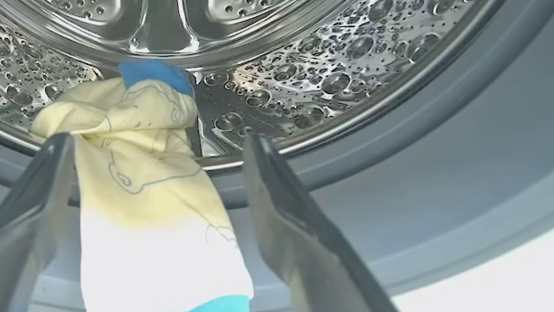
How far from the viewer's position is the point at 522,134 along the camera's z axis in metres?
0.158

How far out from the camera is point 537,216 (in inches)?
6.53

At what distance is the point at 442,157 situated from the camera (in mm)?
182

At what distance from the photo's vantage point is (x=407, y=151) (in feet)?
0.635

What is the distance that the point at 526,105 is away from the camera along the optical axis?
15.6 centimetres

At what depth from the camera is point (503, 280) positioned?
204 millimetres

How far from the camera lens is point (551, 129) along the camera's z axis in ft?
0.492
